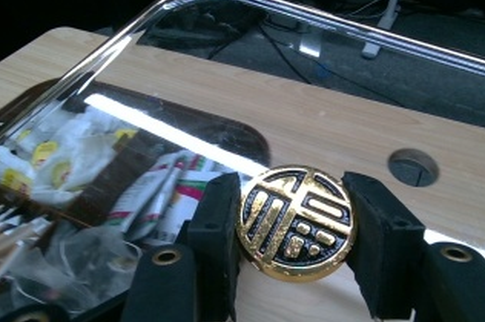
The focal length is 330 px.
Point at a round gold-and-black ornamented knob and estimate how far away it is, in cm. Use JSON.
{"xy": [296, 224], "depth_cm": 8.9}
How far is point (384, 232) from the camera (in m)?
0.073
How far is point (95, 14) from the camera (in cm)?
141.3
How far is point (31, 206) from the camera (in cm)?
25.3
